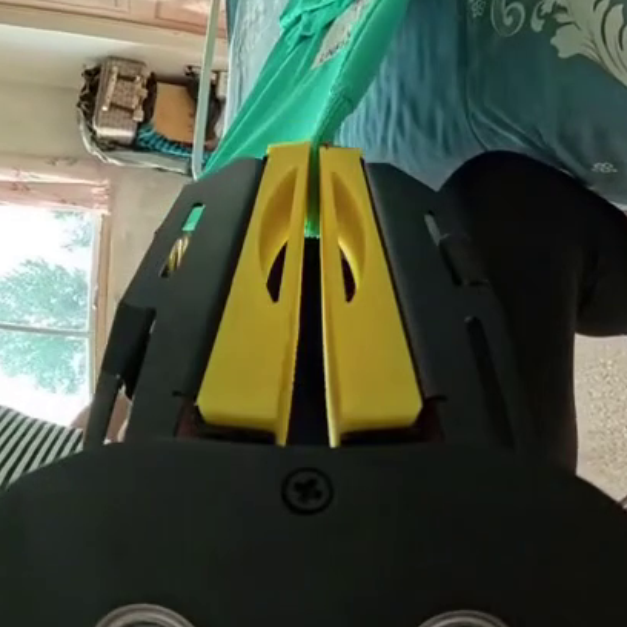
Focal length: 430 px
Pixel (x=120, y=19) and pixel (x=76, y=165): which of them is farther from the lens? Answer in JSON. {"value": "pixel (x=76, y=165)"}
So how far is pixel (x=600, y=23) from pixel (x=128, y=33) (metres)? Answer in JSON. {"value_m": 2.90}
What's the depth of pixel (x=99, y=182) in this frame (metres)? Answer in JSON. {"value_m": 3.31}
